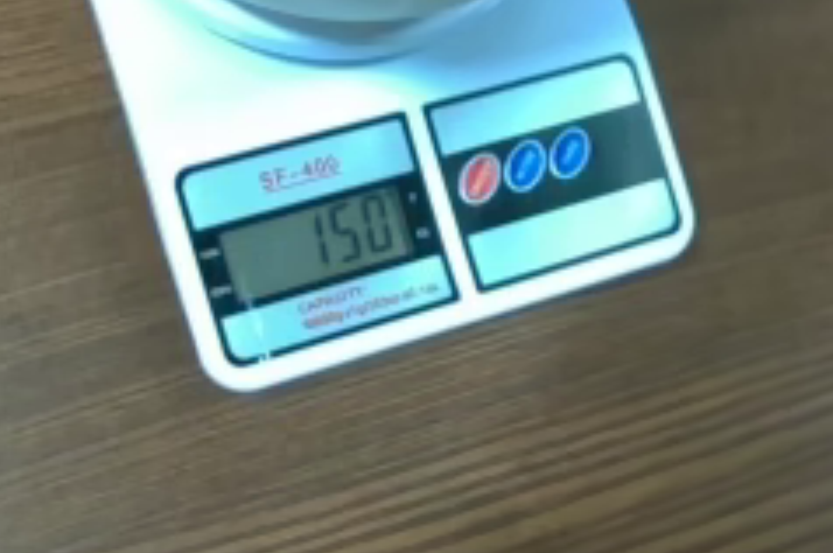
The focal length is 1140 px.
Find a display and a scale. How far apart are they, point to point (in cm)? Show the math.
Display: pixel (292, 253), depth ≈ 31.0 cm
Scale: pixel (418, 173), depth ≈ 31.9 cm
Gap across the image ≈ 4.2 cm
Depth gap = 31.9 - 31.0 = 0.9 cm
Distance = sqrt(gap across the image^2 + depth gap^2) = sqrt(4.2^2 + 0.9^2) = 4.3 cm
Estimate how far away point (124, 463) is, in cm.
30.9
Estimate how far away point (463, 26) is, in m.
0.324
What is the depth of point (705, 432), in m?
0.342
